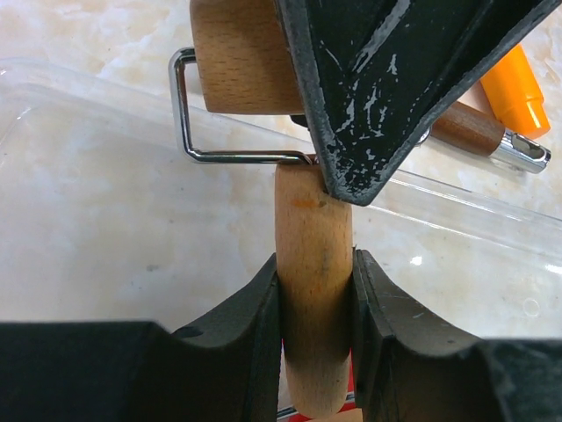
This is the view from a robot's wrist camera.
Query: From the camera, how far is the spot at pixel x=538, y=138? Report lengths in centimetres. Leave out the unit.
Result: 25.8
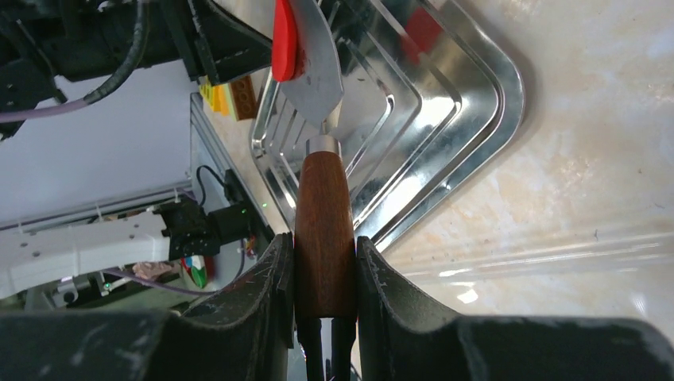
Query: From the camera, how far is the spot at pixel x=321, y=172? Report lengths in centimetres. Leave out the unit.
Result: 15.3
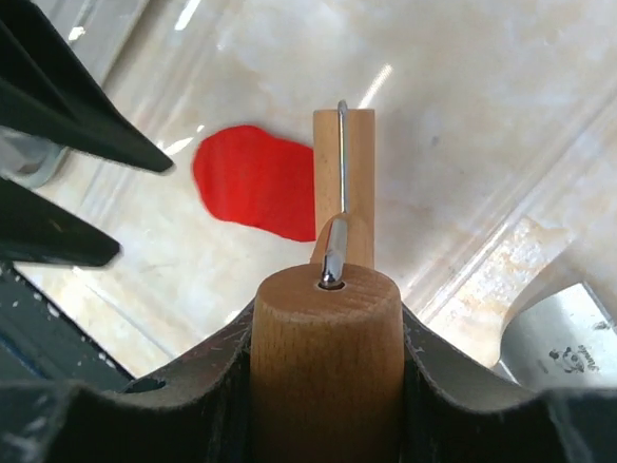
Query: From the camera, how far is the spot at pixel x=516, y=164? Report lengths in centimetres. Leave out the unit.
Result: 26.7
